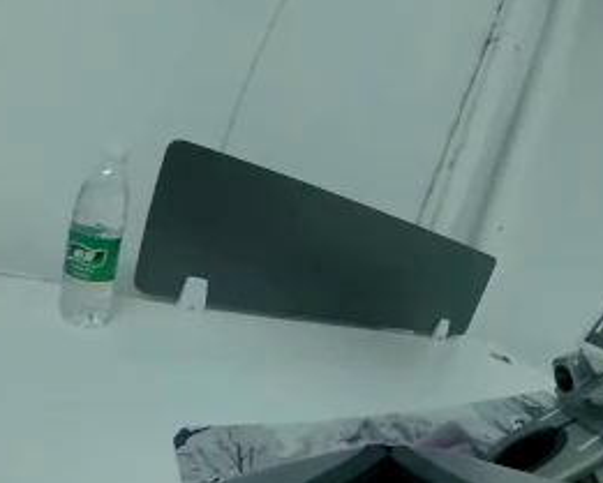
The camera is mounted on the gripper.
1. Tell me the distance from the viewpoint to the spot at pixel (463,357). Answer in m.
The camera is separated from the spot at pixel (463,357) by 0.740 metres.
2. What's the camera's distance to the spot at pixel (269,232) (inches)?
In camera coordinates, the spot at pixel (269,232) has a depth of 23.1 inches.
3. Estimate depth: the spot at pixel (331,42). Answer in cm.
Seen from the camera, the spot at pixel (331,42) lies at a depth of 66.5 centimetres.
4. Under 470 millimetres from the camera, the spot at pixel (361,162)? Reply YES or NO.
NO
